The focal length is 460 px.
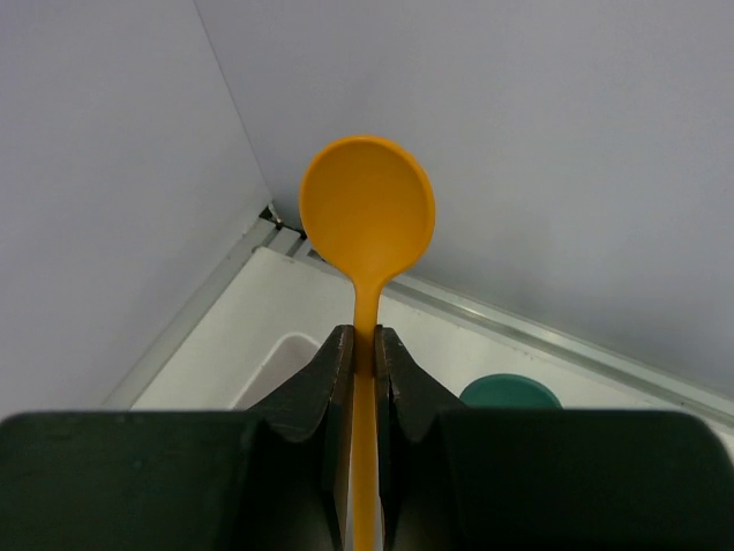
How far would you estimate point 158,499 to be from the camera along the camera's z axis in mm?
30

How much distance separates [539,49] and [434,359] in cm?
20.9

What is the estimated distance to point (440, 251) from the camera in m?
0.379

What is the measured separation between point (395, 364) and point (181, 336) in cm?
31.4

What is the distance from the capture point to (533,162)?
0.874 ft

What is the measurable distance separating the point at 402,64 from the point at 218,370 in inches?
9.85

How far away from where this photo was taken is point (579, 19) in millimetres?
197

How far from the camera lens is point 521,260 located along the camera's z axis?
0.336 meters

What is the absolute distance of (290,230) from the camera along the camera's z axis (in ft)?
1.458

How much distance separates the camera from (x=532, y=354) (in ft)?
1.093

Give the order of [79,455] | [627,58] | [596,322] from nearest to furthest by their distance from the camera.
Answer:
[79,455] < [627,58] < [596,322]

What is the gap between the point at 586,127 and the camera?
23.4 cm

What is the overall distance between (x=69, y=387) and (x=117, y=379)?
0.125 ft

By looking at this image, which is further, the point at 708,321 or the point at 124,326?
the point at 124,326

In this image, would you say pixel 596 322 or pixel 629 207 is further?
pixel 596 322

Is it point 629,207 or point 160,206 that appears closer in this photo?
point 629,207

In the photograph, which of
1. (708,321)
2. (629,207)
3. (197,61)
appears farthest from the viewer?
(197,61)

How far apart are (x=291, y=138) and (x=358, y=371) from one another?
0.276 meters

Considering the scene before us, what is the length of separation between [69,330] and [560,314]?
362 millimetres

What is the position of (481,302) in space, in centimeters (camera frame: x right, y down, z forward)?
(9.8, 2.3, 39.1)

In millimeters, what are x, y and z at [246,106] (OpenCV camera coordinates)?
(-98, -136, 365)

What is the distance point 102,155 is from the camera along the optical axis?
0.934 feet

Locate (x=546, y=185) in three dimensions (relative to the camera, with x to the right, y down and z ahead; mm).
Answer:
(108, -54, 275)
